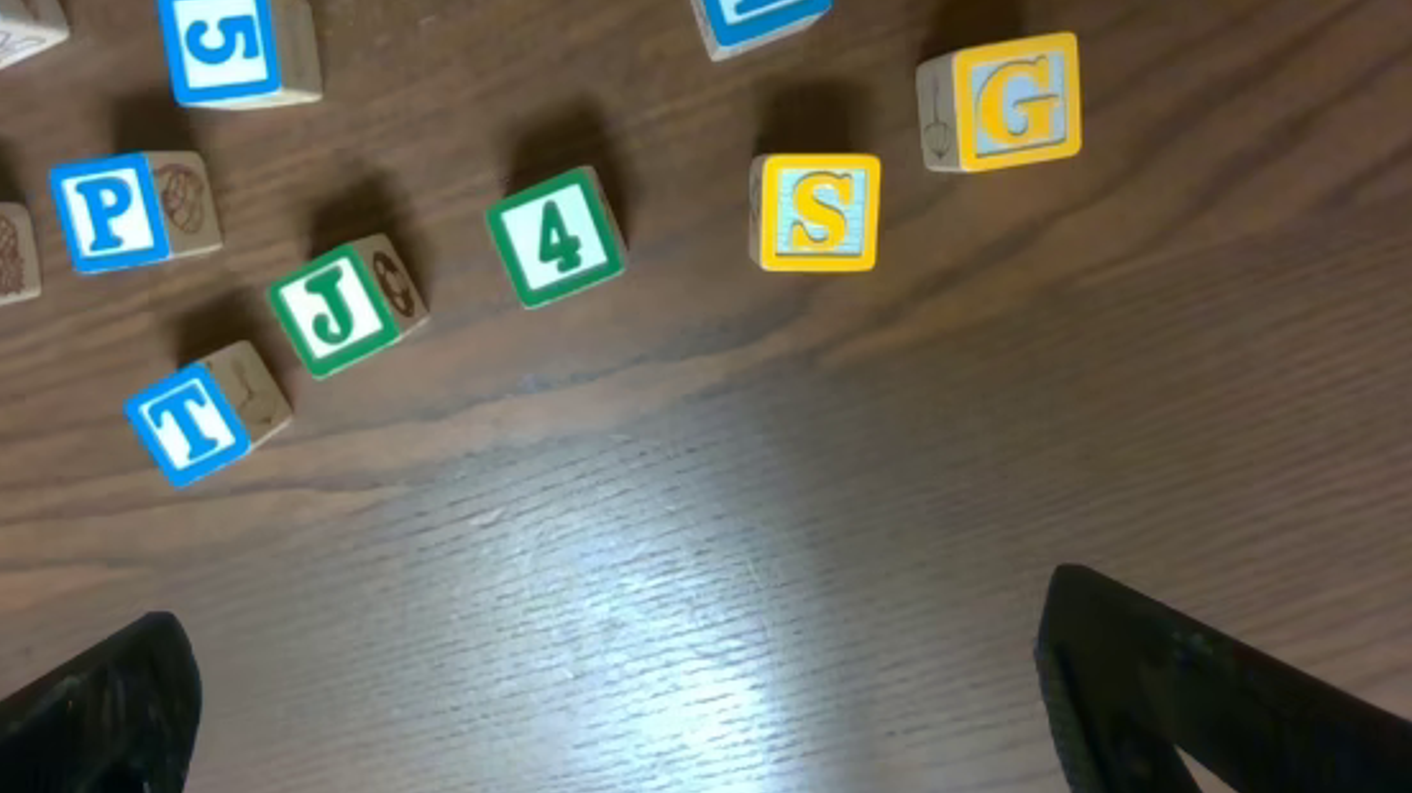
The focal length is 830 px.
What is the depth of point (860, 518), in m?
0.265
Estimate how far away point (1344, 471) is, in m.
0.250
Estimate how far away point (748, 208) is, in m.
0.246
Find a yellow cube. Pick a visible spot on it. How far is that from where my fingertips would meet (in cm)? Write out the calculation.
Where the fingertips would meet: pixel (589, 664), depth: about 9.5 cm
Yellow cube: pixel (998, 93), depth: about 20.5 cm
Forward = object depth - fingertip depth = 20.5 - 9.5 = 11.0 cm
Right of the fingertips: about 10.2 cm
Down from the fingertips: about -10.1 cm
Total distance = sqrt(forward^2 + right^2 + down^2) = sqrt(11.0^2 + 10.2^2 + (-10.1)^2) = 18.1 cm
